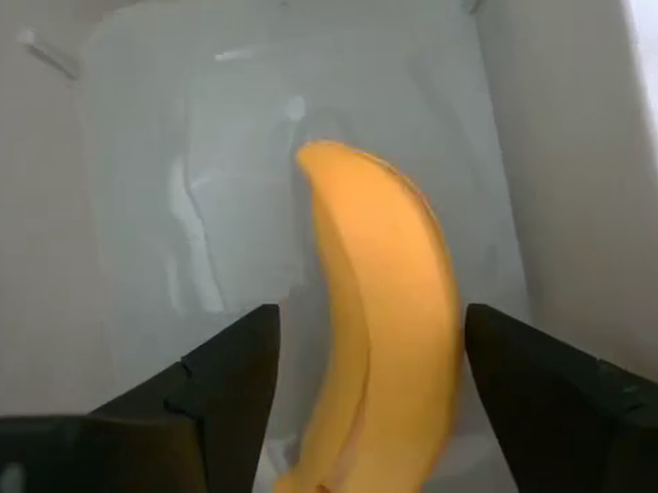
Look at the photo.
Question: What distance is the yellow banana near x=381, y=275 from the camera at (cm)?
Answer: 9.9 centimetres

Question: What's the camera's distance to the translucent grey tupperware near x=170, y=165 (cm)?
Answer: 12.7 centimetres

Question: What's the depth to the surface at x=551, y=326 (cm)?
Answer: 11.1 centimetres

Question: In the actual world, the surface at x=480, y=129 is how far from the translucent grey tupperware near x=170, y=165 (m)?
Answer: 0.088 metres

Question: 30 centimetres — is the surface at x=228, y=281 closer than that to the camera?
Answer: Yep

